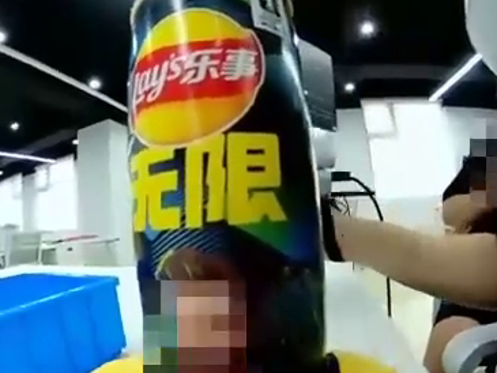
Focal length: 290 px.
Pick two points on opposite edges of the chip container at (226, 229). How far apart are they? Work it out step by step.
Physical span ≈ 5.3 cm
Edge pixels: (135, 242), (321, 232)
Span in the image = √((321 - 135)² + (242 - 232)²) = 186 px
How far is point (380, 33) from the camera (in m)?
2.598
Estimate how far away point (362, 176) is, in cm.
454.0
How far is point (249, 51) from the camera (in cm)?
7.0
